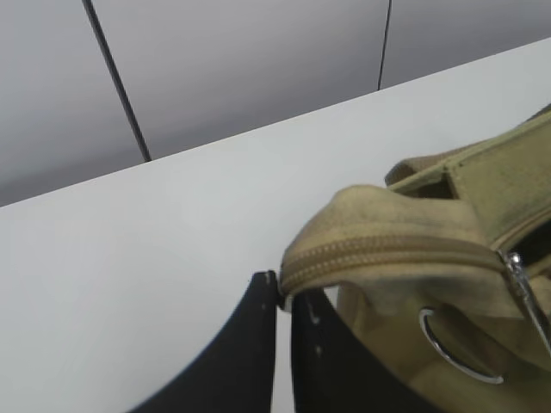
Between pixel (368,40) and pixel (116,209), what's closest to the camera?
pixel (116,209)
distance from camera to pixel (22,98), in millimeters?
443
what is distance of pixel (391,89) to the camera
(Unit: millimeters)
518
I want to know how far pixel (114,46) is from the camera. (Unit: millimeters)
448
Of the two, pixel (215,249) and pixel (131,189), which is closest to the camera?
pixel (215,249)
